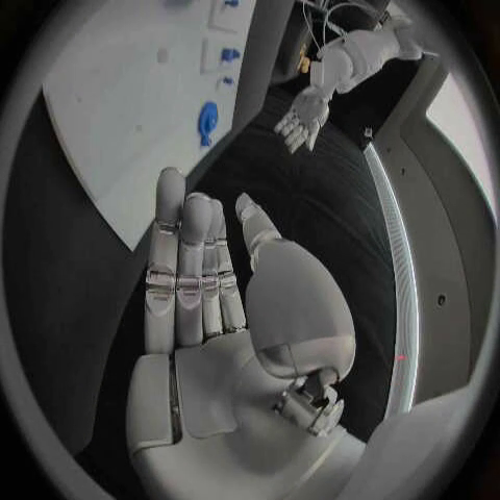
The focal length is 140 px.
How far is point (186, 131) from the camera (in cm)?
21.1
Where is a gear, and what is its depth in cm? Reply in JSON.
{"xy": [207, 120], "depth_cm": 23.2}
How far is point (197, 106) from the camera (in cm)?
19.8
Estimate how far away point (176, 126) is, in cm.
17.9
